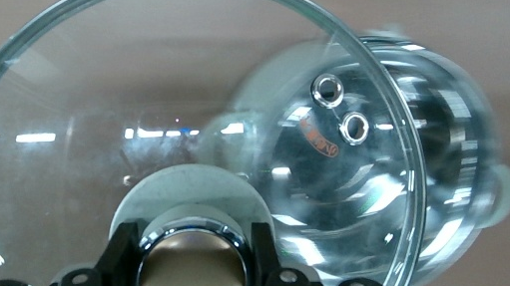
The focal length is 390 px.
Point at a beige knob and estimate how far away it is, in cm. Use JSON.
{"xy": [193, 281], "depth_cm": 13.3}
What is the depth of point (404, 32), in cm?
47.3
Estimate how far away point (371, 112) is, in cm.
22.7
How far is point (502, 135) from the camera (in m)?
0.512
